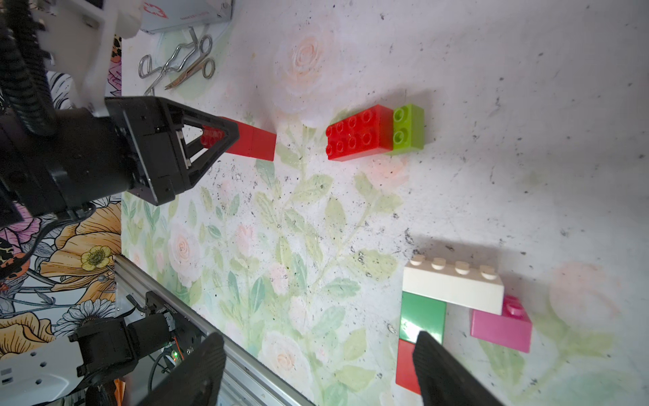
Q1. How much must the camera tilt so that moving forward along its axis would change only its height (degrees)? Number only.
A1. 31

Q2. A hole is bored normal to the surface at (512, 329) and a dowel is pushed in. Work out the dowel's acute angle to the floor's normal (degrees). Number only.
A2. 1

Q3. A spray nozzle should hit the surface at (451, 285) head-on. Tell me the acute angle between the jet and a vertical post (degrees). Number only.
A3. 1

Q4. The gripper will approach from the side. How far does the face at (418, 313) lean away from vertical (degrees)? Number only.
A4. 89

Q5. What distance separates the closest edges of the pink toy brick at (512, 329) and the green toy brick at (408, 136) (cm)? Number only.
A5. 11.6

